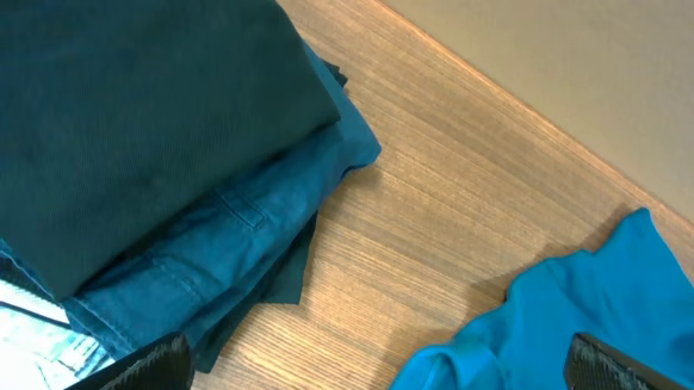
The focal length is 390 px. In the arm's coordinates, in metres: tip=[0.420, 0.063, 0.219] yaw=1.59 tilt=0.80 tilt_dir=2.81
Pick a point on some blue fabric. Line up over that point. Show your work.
Blue fabric: at (173, 290)
Where the gripper would land: (282, 334)
Error right in the image: about -0.070 m
Error up in the image: about 0.023 m
Image right, in the arm's axes = (cos(yaw), sin(yaw)) = (cos(1.59), sin(1.59)) = (-0.019, 1.000)
Image up, in the arm's axes = (-sin(yaw), cos(yaw)) = (-1.000, -0.019)
Move = error right * image right + error up * image up = -0.070 * (-0.019, 1.000) + 0.023 * (-1.000, -0.019) = (-0.022, -0.070) m
New position = tip + move = (0.420, 0.063) + (-0.022, -0.070) = (0.398, -0.007) m
Length of the move = sqrt((-0.022)^2 + (-0.070)^2) = 0.073 m
Lined up before moving (within 0.02 m)? 0.073 >= 0.02, so no
